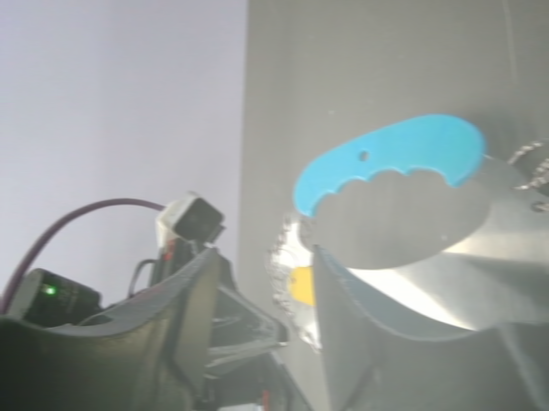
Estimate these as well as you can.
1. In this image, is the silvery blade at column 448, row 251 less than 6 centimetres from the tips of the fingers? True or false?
False
